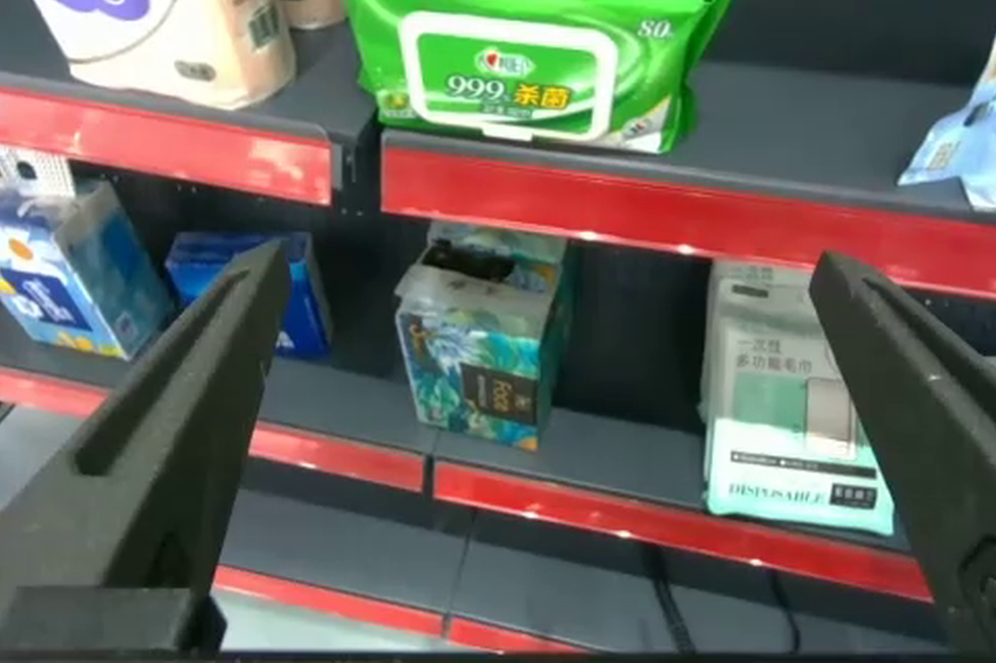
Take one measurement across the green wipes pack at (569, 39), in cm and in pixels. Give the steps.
Actual size ≈ 18.7 cm
Edges: (353, 26), (702, 47)
Apparent size = √((702 - 353)² + (47 - 26)²) = 350 px
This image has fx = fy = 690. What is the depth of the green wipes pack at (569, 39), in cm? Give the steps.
Depth = focal length × actual size / apparent size = 690 × 18.7 / 350 = 36.9 cm
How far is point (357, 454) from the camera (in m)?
0.697
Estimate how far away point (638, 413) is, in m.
0.748
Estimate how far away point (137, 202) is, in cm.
77.3
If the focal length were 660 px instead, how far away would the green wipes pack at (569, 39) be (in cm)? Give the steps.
Depth = focal length × actual size / apparent size = 660 × 18.7 / 350 = 35.3 cm
